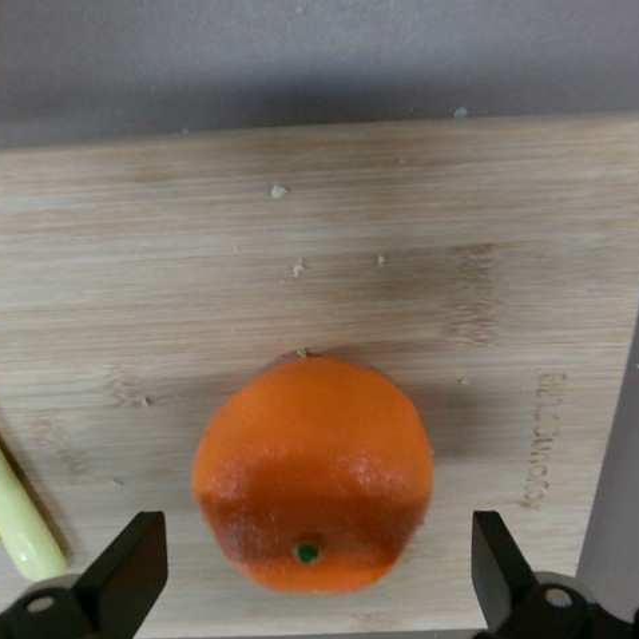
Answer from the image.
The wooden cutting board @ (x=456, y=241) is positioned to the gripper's right.
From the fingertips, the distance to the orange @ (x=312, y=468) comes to 35mm.
